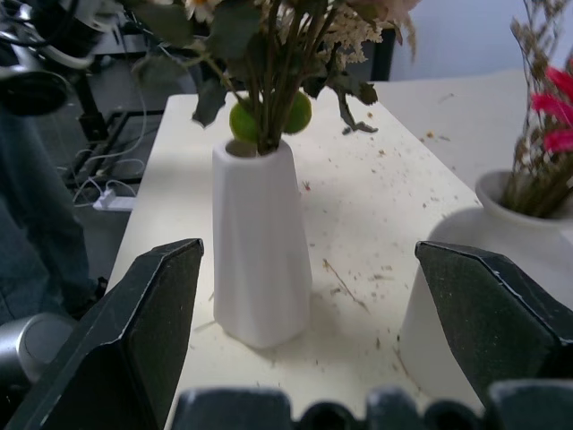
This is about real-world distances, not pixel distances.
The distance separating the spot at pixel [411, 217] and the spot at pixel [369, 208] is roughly 4.4 cm.
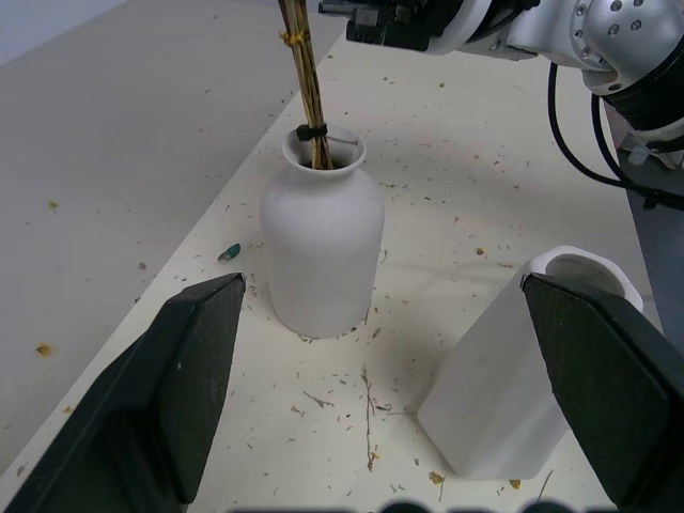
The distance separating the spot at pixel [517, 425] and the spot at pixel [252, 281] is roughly 20.9 cm.
